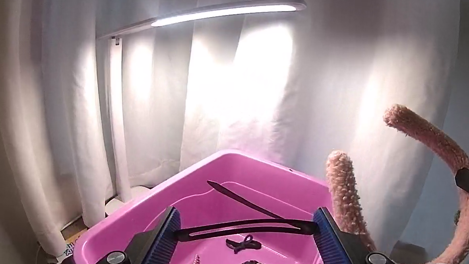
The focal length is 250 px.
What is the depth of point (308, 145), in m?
0.475
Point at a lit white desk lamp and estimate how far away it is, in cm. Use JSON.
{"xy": [227, 10], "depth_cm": 28.4}
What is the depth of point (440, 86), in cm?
24.1
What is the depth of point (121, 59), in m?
0.416
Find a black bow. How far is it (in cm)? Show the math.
Location: (243, 243)
Edges: (227, 247), (258, 241)
Size in pixels = √((258 − 227)² + (247 − 241)²) = 32 px
Real size ≈ 6.8 cm
Depth = focal length × real size / size in pixels = 250 × 6.8 / 32 = 53.1 cm
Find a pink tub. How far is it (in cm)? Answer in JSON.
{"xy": [288, 176], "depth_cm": 44.1}
